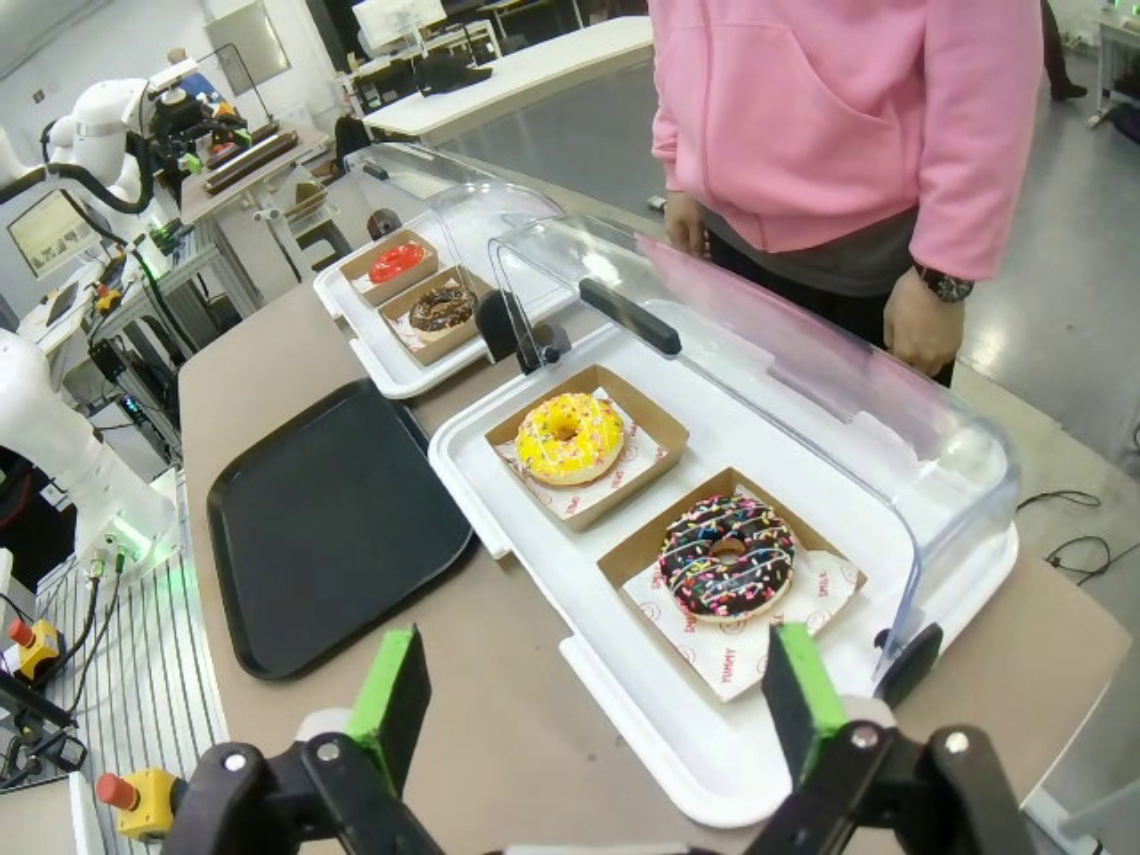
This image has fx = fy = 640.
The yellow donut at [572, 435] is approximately 9.2cm in width.
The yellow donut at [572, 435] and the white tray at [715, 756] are 30.0cm apart.
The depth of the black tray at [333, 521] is 61.1cm.
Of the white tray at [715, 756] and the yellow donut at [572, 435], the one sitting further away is the yellow donut.
